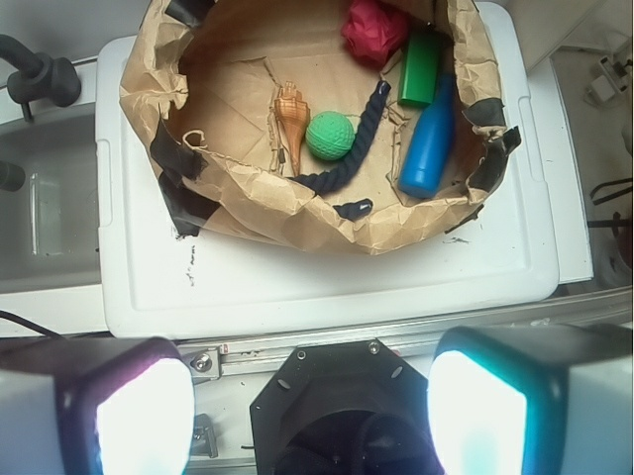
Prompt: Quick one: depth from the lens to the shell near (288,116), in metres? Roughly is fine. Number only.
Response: 0.27

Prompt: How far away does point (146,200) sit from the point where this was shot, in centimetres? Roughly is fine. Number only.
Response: 30

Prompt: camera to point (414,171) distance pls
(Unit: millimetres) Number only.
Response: 265

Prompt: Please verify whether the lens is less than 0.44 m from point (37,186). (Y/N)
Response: Y

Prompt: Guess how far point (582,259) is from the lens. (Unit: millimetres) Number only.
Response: 281

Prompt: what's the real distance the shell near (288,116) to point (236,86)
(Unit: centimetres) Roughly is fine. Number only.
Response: 7

